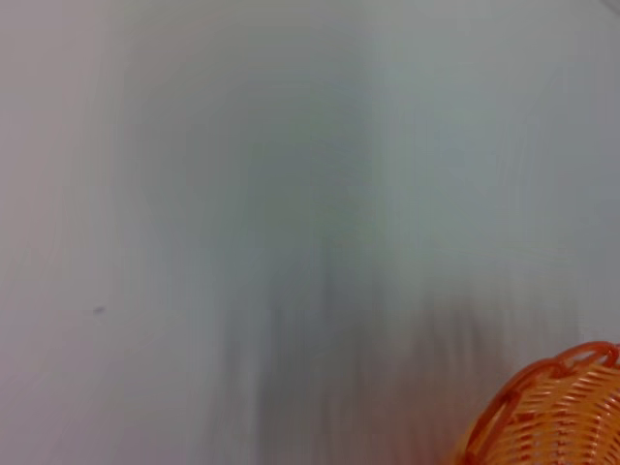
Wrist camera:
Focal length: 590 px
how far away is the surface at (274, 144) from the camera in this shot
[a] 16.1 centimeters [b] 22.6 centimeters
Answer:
b
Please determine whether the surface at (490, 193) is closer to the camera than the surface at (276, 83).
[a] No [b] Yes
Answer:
a
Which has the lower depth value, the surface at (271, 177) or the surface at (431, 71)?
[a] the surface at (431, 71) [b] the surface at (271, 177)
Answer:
b
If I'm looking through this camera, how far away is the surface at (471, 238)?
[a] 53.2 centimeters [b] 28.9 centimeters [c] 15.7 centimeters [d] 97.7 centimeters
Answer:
b
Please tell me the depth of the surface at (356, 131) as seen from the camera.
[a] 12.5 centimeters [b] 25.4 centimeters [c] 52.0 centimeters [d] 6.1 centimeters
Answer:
b
